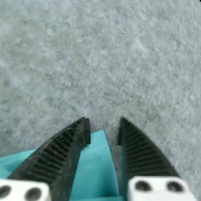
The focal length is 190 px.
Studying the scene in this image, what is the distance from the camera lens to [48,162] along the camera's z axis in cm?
8.8

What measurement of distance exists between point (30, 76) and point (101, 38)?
0.052 metres

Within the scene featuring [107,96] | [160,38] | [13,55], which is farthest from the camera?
[160,38]

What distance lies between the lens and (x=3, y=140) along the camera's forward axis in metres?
0.092

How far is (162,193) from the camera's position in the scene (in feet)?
0.237

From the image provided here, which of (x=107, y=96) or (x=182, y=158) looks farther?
(x=182, y=158)

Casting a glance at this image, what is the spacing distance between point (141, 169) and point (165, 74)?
3.36 inches

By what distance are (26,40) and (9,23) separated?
1.1cm

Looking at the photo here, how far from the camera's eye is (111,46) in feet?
0.409

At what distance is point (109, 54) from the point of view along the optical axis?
0.124m

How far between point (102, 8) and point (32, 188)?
11.0cm

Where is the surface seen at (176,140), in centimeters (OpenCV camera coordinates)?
(5.8, 3.1, 14.8)

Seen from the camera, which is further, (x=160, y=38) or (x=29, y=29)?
(x=160, y=38)

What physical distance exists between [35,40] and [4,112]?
1.61 inches

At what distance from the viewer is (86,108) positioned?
0.114m

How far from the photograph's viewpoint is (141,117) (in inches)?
5.25

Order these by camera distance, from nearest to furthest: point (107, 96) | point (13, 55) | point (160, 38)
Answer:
point (13, 55) < point (107, 96) < point (160, 38)

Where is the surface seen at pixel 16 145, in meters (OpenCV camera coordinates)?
(-0.042, 0.023, 0.095)

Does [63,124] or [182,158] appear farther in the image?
[182,158]

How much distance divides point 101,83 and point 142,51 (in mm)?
43

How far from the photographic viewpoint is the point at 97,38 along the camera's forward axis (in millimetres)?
120

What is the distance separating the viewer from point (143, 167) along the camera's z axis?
8.7cm

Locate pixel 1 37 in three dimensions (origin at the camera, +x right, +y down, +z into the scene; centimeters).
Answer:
(-5.0, -3.2, 9.5)
